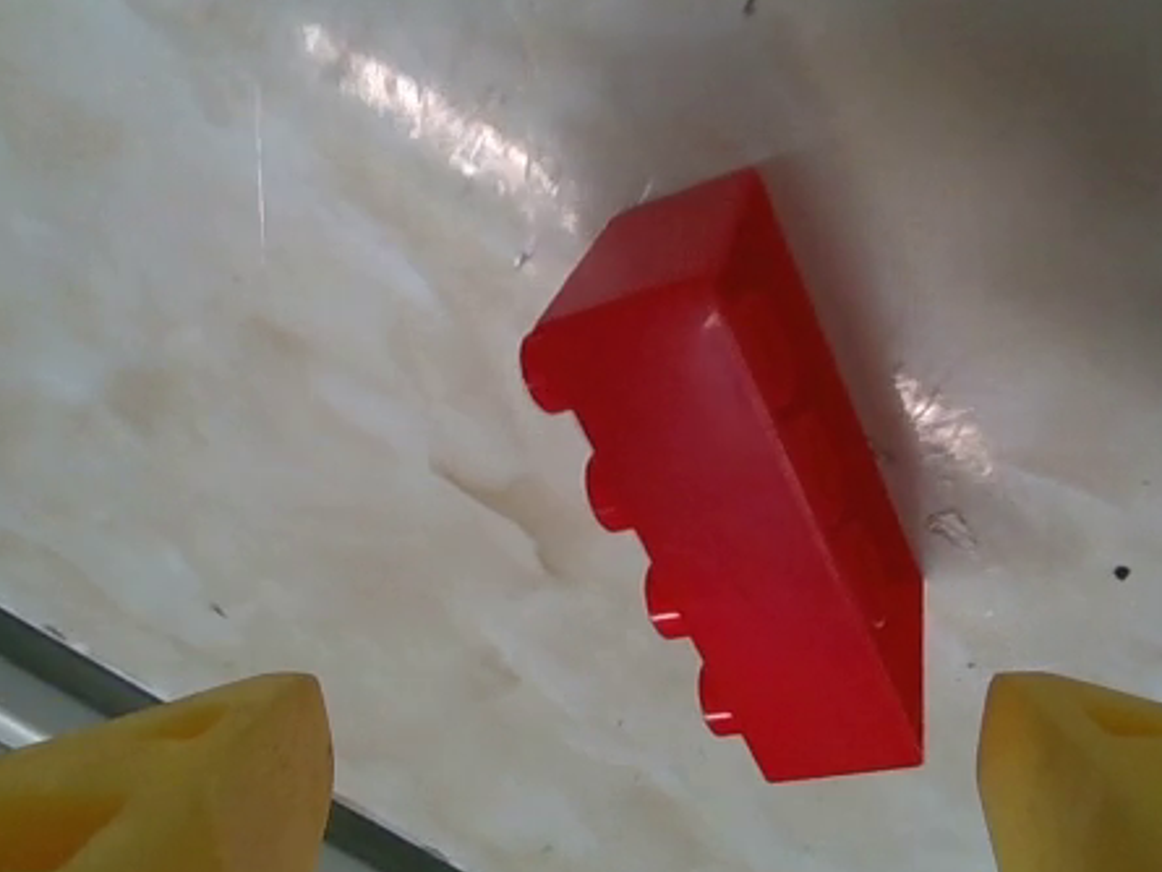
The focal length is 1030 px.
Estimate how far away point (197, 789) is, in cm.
6.9
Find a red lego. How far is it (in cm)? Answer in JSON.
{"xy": [685, 351], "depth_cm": 9.6}
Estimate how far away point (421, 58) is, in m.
0.122
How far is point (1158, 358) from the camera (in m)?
0.119
